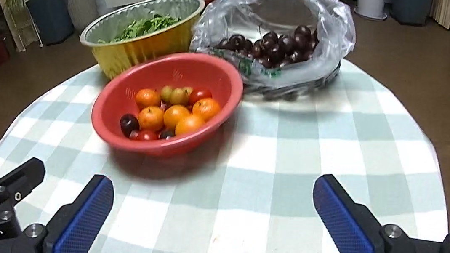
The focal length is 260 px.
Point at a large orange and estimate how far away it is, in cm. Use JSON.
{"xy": [175, 113], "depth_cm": 31.9}
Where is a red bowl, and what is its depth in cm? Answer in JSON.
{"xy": [177, 70], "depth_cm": 39.7}
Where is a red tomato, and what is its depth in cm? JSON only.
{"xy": [198, 92], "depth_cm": 35.9}
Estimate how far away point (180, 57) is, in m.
0.389
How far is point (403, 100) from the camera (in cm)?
103.4
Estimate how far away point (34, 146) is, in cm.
35.2
